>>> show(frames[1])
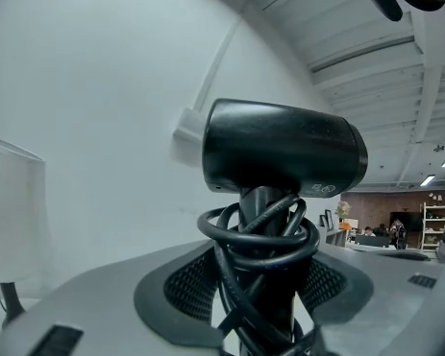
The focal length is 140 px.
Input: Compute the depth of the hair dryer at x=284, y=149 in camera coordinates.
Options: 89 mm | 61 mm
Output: 89 mm
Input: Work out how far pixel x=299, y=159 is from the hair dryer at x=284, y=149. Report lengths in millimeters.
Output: 13 mm
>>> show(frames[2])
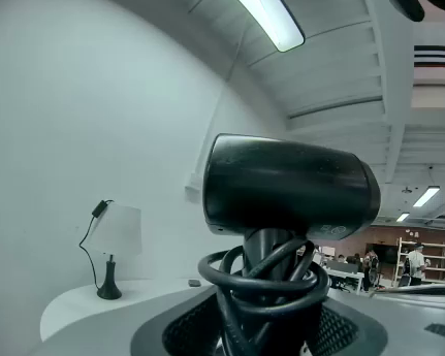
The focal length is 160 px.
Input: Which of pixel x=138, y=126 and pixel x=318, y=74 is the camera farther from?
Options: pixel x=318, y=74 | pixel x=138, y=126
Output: pixel x=318, y=74
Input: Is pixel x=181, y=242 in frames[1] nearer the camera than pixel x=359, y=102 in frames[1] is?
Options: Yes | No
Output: Yes
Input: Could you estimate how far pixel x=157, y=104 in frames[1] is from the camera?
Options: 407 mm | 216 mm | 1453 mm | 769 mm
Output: 407 mm
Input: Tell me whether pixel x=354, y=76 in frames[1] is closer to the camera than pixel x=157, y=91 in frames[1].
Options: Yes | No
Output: No
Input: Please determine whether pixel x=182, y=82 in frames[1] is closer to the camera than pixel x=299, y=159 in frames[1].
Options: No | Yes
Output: No
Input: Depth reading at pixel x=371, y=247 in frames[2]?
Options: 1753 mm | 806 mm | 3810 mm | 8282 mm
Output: 3810 mm
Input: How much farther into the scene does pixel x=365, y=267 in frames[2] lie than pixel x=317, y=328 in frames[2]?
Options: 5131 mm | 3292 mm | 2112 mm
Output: 3292 mm
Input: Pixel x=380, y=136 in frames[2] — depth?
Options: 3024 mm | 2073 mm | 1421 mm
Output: 1421 mm
